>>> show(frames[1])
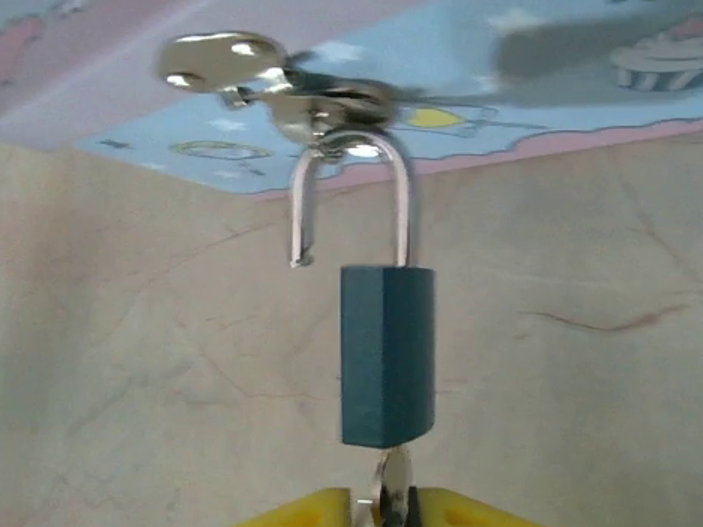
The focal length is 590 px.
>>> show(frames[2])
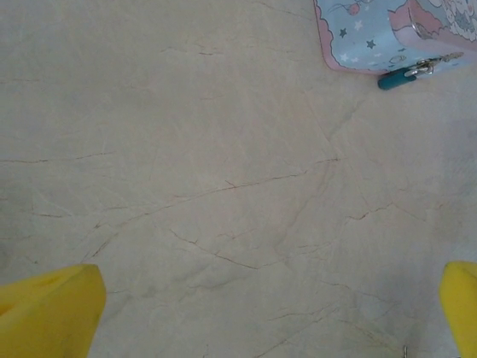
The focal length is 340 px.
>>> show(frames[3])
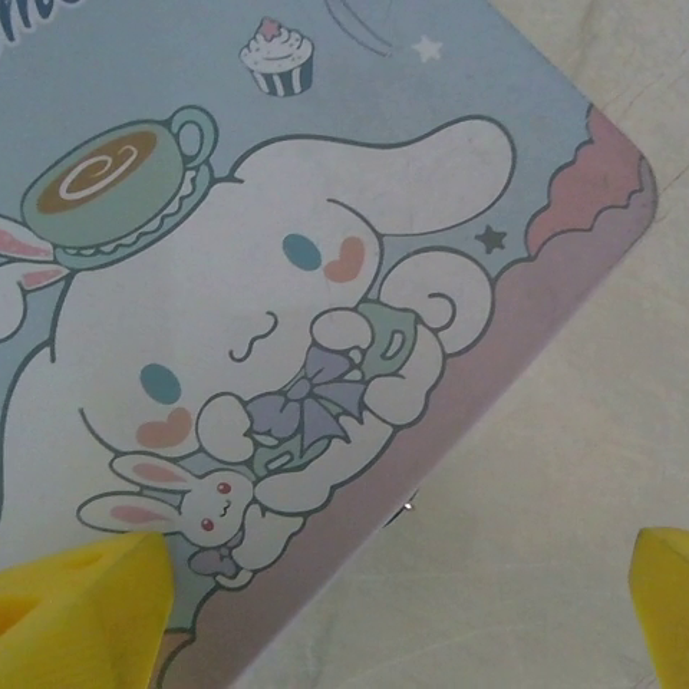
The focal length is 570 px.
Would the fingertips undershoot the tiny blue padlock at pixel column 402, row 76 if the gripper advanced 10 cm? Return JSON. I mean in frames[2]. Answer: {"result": true}
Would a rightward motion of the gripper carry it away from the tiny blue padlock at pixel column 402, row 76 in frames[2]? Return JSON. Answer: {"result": false}
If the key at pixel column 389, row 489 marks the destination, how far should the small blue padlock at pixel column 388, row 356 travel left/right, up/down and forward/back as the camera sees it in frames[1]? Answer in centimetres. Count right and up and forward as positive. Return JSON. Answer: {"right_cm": 0.0, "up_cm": -2.0, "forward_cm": 0.9}
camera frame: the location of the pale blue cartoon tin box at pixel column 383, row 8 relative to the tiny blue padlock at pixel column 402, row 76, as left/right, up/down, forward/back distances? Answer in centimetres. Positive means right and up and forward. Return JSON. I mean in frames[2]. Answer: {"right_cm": -4.2, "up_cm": 2.7, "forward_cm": -7.5}
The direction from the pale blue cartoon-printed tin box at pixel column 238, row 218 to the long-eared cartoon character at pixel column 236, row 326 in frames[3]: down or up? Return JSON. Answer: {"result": "down"}
